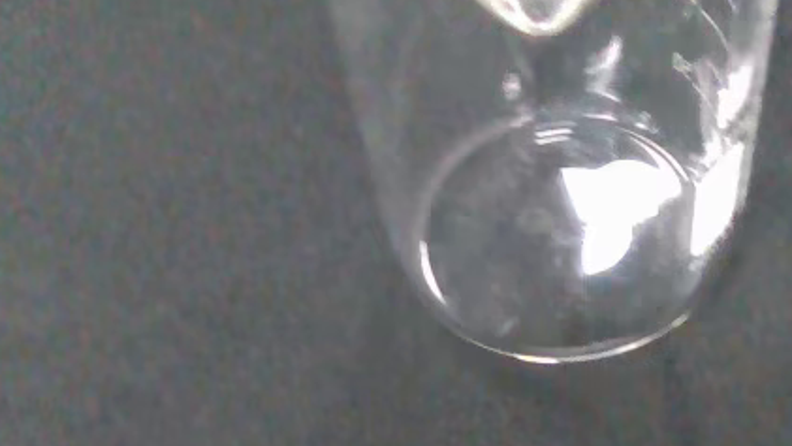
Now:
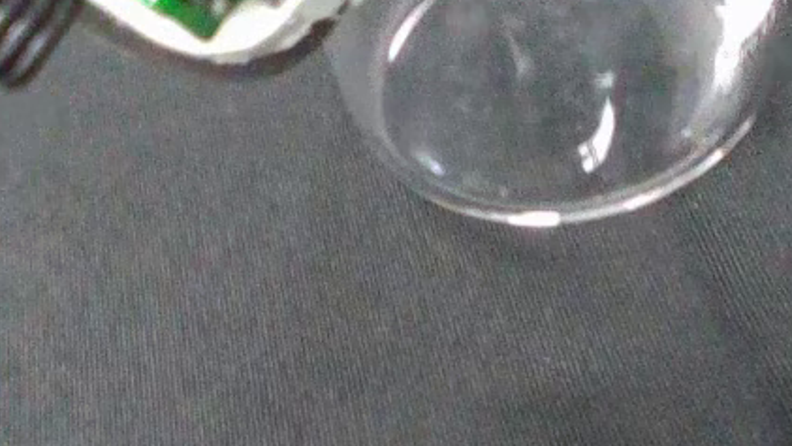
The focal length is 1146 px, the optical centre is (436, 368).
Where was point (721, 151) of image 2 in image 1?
[689, 313]
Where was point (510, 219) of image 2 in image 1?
[517, 355]
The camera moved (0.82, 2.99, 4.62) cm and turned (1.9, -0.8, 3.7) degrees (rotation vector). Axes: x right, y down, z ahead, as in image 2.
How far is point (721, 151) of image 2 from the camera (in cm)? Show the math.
Match in image 1: (689, 313)
Lens distortion: small
With the camera's turn undone = (689, 313) rotated by (-1.9, 0.8, -3.7) degrees = (703, 334)
Shift in y = 334 - 151 = 183 px
Pixels from centre = 334 - 368 = -34 px
Depth = (focal length * move down - pixels from centre * move ahead) / shift = (1146 * 2.99 - (-34) * 4.62) / 183 = (3426.54 - (-157.08)) / 183 = 3583.62 / 183 = 19.6 cm
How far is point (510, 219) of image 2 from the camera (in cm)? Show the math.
Match in image 1: (517, 355)
Lens distortion: small
With the camera's turn undone = (517, 355) rotated by (-1.9, 0.8, -3.7) degrees = (533, 387)
Shift in y = 387 - 219 = 168 px
Pixels from centre = 387 - 368 = 19 px
Depth = (focal length * move down - pixels from centre * move ahead) / shift = (1146 * 2.99 - 19 * 4.62) / 168 = (3426.54 - 87.78) / 168 = 3338.76 / 168 = 19.9 cm
